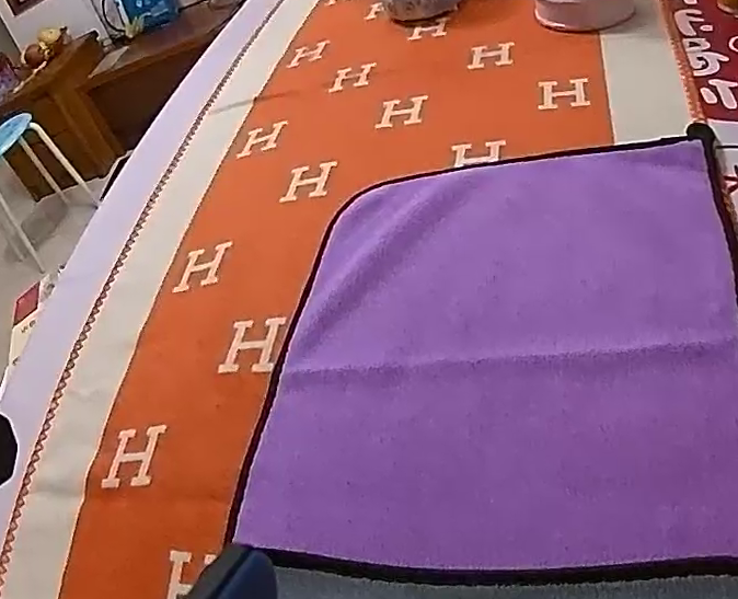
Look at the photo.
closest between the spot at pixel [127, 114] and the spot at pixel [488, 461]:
the spot at pixel [488, 461]
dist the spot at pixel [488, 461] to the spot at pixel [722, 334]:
5.8 inches
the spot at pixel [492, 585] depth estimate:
11.1 inches
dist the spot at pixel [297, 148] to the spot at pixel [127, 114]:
85.9 inches
